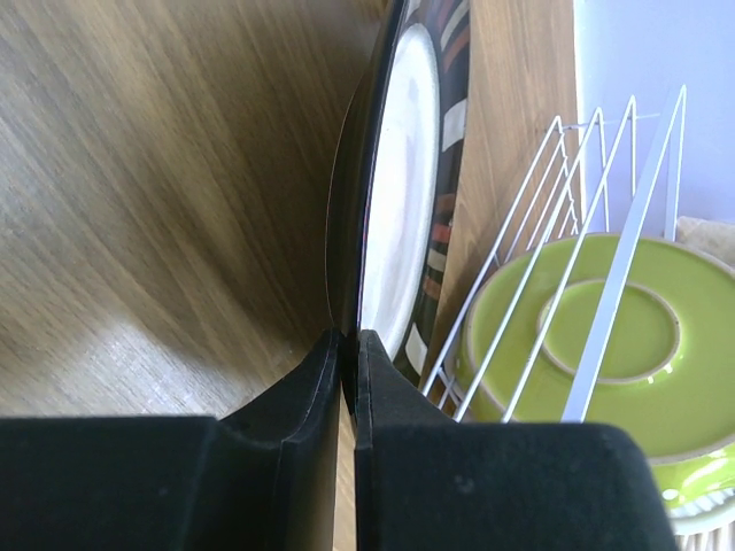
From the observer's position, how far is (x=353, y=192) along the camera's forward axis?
0.132 metres

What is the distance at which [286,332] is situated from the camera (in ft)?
0.711

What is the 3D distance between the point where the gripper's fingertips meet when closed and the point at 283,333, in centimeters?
7.5

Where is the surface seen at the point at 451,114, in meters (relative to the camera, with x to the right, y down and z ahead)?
(0.048, -0.098, 0.264)

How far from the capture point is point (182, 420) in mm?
34

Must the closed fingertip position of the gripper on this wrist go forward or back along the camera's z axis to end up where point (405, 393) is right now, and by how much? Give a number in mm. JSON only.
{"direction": "back", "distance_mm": 59}

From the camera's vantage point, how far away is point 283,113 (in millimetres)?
197

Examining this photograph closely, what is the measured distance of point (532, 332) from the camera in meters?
0.290

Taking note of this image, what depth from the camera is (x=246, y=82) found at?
0.180 meters

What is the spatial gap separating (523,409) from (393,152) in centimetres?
16.3

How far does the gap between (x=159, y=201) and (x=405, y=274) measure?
5.75 inches

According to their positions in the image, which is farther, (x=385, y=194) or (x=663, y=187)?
(x=663, y=187)

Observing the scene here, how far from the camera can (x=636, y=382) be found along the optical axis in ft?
0.807

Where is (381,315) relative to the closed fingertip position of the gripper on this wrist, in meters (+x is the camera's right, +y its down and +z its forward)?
(0.013, 0.000, 0.096)

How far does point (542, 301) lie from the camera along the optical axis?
30.2 cm

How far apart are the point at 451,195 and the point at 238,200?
5.79 inches

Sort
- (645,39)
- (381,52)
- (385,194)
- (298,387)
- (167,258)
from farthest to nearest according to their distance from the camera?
(645,39)
(385,194)
(167,258)
(381,52)
(298,387)

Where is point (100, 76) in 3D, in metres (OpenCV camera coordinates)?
(-0.085, -0.064, 0.139)

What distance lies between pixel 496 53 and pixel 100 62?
30.5 centimetres

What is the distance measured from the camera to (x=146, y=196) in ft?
0.511

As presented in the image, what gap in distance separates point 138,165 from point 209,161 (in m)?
0.028

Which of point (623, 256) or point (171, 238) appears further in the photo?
point (623, 256)

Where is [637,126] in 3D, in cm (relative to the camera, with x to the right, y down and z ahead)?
(33.1, -19.1, 55.1)

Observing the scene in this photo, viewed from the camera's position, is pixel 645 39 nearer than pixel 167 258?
No

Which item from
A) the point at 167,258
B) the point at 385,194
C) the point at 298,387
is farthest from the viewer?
the point at 385,194

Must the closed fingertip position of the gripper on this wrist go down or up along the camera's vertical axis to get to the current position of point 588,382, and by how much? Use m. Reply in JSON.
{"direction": "down", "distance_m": 0.036}

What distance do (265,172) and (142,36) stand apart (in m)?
0.065
